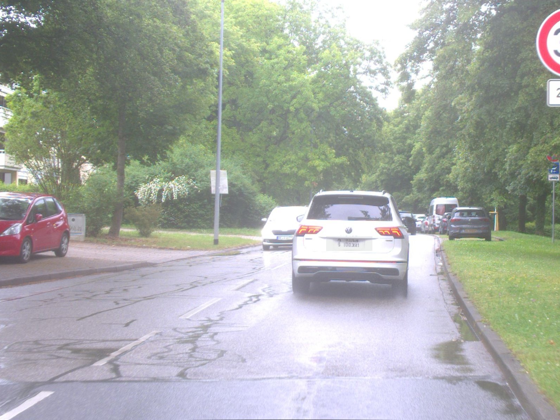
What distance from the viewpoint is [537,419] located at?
813cm

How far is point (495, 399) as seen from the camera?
8.92 m

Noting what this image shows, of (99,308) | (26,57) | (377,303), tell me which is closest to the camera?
(99,308)

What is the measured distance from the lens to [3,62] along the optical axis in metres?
27.8

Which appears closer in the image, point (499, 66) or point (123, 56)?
point (123, 56)

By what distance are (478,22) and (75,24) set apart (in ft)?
35.5

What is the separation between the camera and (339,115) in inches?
2799

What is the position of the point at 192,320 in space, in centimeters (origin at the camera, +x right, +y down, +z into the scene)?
(-105, 132, 1444)

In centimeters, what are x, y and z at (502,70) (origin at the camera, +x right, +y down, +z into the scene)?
(596, -372, 3206)

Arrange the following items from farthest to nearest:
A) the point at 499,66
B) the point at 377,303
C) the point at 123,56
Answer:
the point at 499,66
the point at 123,56
the point at 377,303

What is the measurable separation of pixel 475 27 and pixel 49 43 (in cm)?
1142

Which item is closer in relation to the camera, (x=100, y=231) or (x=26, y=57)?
(x=26, y=57)

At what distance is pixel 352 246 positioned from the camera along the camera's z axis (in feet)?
57.5

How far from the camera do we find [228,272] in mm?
23972

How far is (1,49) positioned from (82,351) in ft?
54.0

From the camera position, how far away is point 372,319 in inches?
586

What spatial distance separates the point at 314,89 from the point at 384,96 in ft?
13.9

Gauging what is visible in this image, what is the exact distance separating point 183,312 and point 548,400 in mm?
7875

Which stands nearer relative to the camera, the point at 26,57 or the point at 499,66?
the point at 26,57

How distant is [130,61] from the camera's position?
2758cm

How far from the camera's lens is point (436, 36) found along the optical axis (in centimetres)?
3246

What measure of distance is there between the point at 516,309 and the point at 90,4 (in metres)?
14.7

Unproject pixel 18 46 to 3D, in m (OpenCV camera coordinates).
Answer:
(-5.92, -3.68, 27.13)
